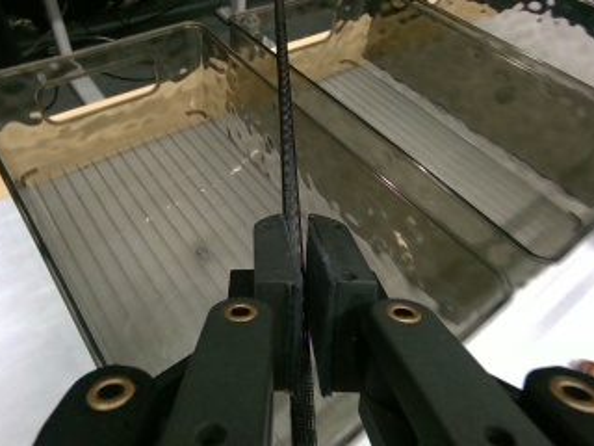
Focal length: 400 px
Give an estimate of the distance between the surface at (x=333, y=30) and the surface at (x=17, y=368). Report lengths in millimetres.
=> 357 mm
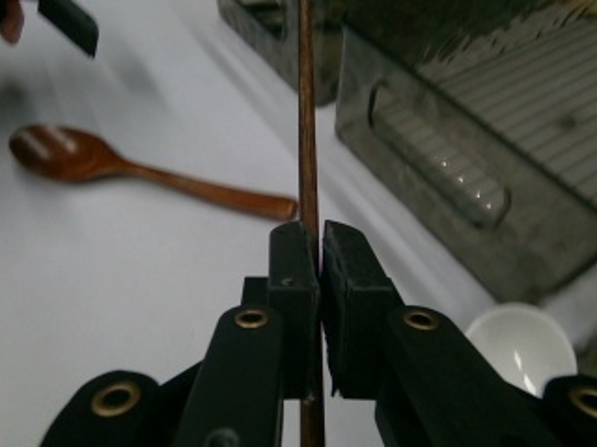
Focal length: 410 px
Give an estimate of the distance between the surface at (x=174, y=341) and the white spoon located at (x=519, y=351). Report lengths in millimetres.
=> 146 mm
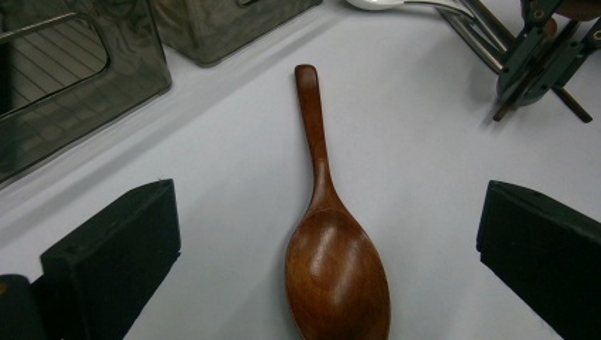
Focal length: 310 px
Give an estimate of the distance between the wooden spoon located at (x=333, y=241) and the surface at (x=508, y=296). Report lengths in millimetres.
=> 84 mm
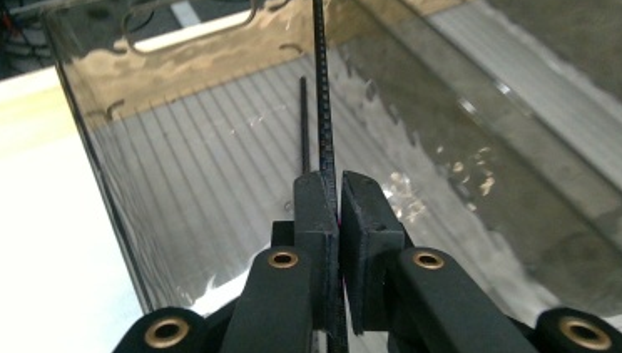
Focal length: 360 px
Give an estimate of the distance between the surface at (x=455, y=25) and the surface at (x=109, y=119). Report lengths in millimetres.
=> 288 mm
